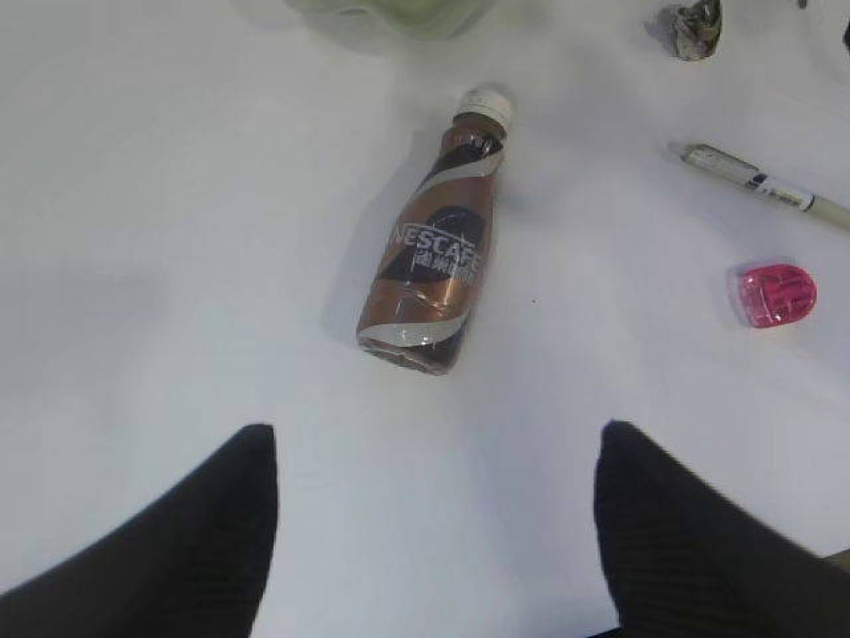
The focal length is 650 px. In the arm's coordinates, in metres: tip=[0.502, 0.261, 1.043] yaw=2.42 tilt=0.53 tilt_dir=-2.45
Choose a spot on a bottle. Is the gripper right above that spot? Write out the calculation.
Bottle: pixel (420, 305)
Spot straight below the gripper: (391, 420)
Error right in the image ≈ 0.012 m
Error up in the image ≈ 0.061 m
Image right, in the arm's axes = (cos(yaw), sin(yaw)) = (cos(2.42), sin(2.42)) = (-0.751, 0.661)
Image up, in the arm's axes = (-sin(yaw), cos(yaw)) = (-0.661, -0.751)
Move = error right · image right + error up · image up = 0.012 · (-0.751, 0.661) + 0.061 · (-0.661, -0.751) = (-0.049, -0.038) m
Goal = tip + move = (0.502, 0.261) + (-0.049, -0.038) = (0.453, 0.223) m
Length of the move = √((-0.049)² + (-0.038)²) = 0.062 m
Lined up (within 0.02 m)? 0.062 ≥ 0.02, so no
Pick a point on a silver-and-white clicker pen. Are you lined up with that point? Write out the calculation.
Silver-and-white clicker pen: pixel (700, 156)
Spot straight below the gripper: (391, 420)
Error right in the image ≈ 0.193 m
Error up in the image ≈ 0.167 m
Image right, in the arm's axes = (cos(yaw), sin(yaw)) = (cos(2.42), sin(2.42)) = (-0.751, 0.661)
Image up, in the arm's axes = (-sin(yaw), cos(yaw)) = (-0.661, -0.751)
Move = error right · image right + error up · image up = 0.193 · (-0.751, 0.661) + 0.167 · (-0.661, -0.751) = (-0.255, 0.002) m
Goal = tip + move = (0.502, 0.261) + (-0.255, 0.002) = (0.247, 0.263) m
Length of the move = √((-0.255)² + 0.002²) = 0.255 m
Lined up (within 0.02 m)? 0.255 ≥ 0.02, so no
